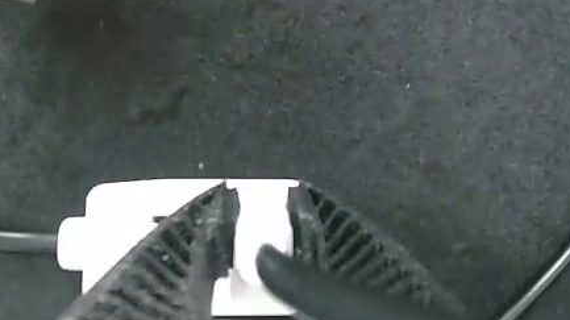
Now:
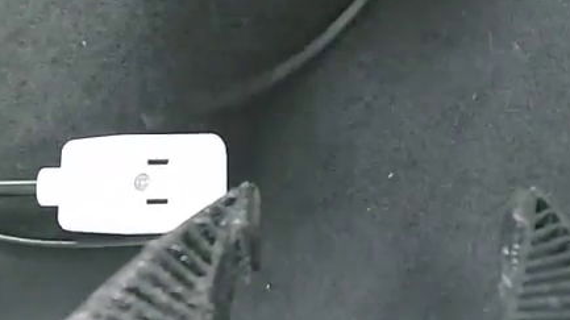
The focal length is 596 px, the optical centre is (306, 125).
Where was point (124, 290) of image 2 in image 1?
on the gripper
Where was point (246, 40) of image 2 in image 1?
[420, 183]
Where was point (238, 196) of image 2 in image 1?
on the gripper
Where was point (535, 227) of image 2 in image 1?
on the gripper
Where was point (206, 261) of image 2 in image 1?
on the gripper
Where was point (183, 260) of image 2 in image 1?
on the gripper
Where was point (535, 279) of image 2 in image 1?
on the gripper
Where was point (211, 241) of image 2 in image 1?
on the gripper
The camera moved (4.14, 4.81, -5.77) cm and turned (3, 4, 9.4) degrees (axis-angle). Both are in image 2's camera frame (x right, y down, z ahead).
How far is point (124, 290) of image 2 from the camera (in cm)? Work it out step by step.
Same point in image 1: it moves with the camera, so can't triangulate
Depth by eye ≈ 9.6 cm
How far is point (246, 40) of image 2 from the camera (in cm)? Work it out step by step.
Same point in image 1: (420, 183)
Lens distortion: small
Corrected for the turn = (420, 183) rotated by (-3, -4, -9.4) degrees = (388, 198)
Disparity in y = 198 - 40 = 158 px
Pixels from centre = 198 - 125 = 73 px
Depth = (focal length · move down - pixels from centre · move ahead) / disparity = (596 · 4.81 - 73 · (-5.77)) / 158 = (2866.76 - (-421.21)) / 158 = 3287.97 / 158 = 20.8 cm
